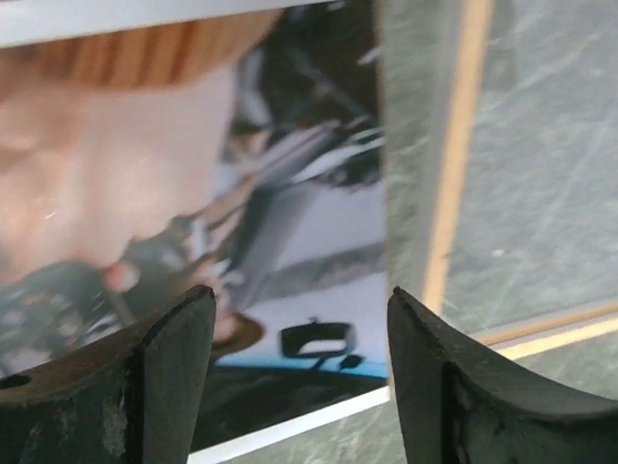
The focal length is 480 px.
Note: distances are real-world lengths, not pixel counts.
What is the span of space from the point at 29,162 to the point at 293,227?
133 mm

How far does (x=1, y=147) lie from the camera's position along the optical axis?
20.8 cm

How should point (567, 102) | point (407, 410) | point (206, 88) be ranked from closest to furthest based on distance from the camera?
point (407, 410), point (206, 88), point (567, 102)

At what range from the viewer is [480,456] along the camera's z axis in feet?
0.207

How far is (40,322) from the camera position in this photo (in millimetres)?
250

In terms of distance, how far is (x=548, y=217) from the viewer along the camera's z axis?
34.3 cm

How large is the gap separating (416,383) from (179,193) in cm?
17.5

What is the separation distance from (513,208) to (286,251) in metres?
0.164

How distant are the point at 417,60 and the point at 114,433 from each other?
0.774 feet

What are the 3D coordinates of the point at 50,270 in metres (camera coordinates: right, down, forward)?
(-0.129, 0.019, 0.240)

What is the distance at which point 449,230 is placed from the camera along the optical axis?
0.995 ft

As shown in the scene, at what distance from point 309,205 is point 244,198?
0.122 ft

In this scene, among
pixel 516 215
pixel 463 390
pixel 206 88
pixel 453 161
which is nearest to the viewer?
pixel 463 390

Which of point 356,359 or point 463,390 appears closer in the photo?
point 463,390

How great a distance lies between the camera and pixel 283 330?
304mm

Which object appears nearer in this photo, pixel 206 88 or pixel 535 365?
pixel 206 88

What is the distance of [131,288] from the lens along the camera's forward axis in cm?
25.8

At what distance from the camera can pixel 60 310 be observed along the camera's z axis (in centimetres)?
25.1

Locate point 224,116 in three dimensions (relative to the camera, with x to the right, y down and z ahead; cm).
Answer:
(-4.1, -5.6, 23.3)

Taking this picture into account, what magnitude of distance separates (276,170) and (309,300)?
0.090 meters

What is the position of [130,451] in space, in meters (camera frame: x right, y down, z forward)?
(-0.031, 0.038, 0.082)

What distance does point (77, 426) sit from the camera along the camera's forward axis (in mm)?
65

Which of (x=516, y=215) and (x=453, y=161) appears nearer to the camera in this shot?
(x=453, y=161)
